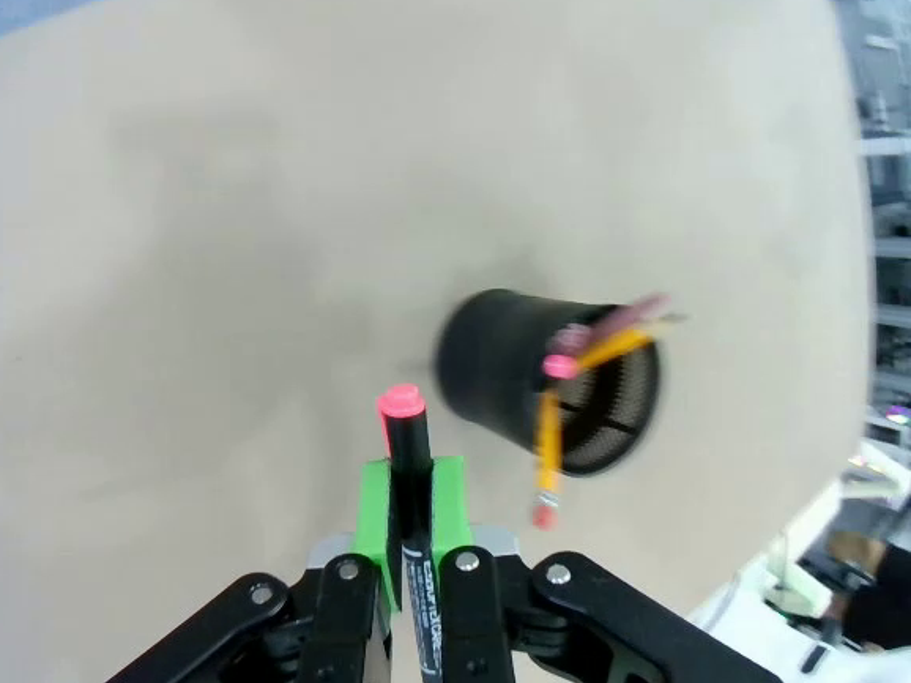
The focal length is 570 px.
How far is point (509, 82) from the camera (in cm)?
31.5
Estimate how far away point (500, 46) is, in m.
0.308
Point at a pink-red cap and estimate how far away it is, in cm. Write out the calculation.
Position in the image: (401, 403)
Endpoints: (377, 400), (424, 400)
Size in the image = 424 - 377 = 47 px
Physical size ≈ 1.2 cm
Distance from the camera = focal length × physical size / size in the image = 570 × 1.2 / 47 = 14.6 cm
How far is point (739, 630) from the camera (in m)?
0.649
